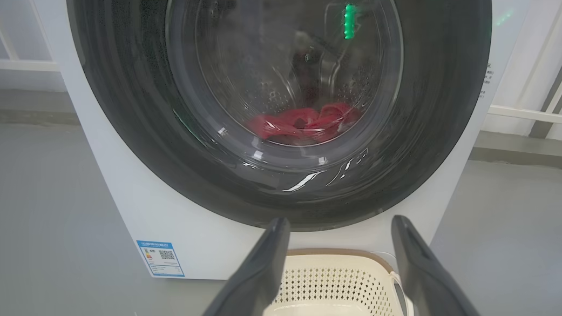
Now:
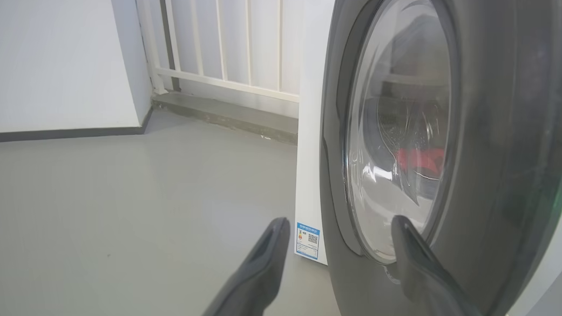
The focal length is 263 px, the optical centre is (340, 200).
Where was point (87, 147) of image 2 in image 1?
out of view
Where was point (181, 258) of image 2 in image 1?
out of view
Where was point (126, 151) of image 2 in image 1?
out of view
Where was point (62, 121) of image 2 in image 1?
out of view
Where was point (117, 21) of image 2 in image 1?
out of view
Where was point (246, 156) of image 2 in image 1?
[71, 160]
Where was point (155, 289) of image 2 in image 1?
out of view
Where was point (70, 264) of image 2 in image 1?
out of view
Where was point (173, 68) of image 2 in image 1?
out of view
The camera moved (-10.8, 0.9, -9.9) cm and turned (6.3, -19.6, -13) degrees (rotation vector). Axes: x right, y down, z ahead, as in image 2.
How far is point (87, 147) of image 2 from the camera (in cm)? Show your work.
Match in image 1: out of view, so can't triangulate
Depth ≈ 126.7 cm
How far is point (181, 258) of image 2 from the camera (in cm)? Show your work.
Match in image 1: out of view, so can't triangulate
Depth ≈ 73.3 cm
